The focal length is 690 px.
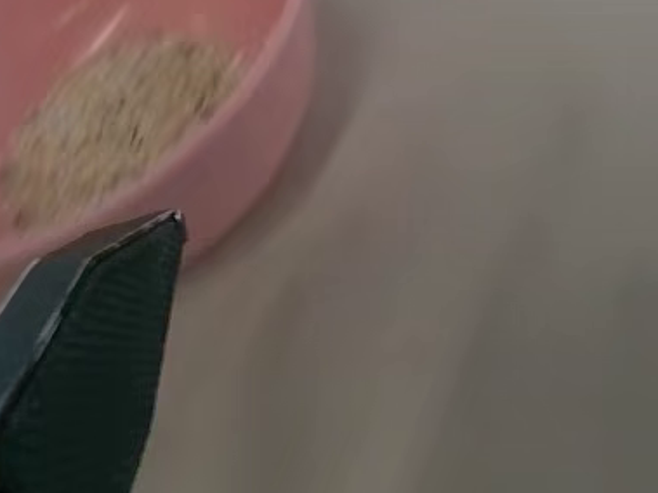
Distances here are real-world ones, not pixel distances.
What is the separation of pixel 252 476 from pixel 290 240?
0.06m

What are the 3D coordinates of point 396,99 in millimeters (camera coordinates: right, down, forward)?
(19, -41, 187)

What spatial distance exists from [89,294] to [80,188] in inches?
5.49

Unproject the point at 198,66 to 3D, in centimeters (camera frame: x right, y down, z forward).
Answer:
(-4.0, -5.5, 20.8)

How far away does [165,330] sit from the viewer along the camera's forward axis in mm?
95

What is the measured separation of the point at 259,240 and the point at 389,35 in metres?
0.08

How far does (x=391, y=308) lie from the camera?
6.07 inches

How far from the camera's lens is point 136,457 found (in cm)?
8.3

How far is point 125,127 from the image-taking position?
0.21m

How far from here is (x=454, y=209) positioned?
16.3cm

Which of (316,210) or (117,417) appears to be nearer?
(117,417)

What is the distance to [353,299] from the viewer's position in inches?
6.22

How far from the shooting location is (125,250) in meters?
0.08

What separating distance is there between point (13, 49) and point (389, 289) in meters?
0.15

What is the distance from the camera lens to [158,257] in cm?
9.3

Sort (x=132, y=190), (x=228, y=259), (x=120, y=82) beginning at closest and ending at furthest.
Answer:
(x=132, y=190)
(x=228, y=259)
(x=120, y=82)

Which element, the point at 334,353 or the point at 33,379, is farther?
the point at 334,353

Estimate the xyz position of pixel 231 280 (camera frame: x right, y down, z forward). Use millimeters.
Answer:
(-23, 8, 170)

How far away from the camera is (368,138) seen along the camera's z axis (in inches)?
7.19

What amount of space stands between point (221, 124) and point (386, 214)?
50mm

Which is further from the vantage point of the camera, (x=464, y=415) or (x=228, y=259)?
(x=228, y=259)

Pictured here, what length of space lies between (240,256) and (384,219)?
0.04 m

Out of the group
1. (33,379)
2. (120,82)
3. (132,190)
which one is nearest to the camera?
(33,379)
